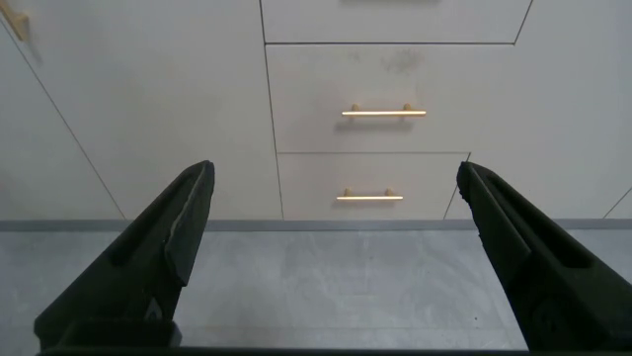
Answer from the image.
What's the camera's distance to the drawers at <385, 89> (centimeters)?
55.7
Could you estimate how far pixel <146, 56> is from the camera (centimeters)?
52.4
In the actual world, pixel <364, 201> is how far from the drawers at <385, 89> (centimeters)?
27.8
